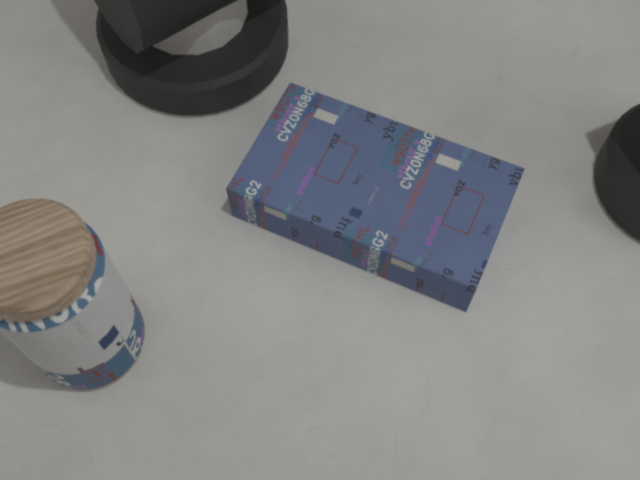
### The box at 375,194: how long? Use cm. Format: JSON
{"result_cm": 16.6}

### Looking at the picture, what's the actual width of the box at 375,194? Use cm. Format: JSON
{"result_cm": 9.9}

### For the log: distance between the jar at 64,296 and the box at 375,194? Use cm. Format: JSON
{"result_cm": 20.4}

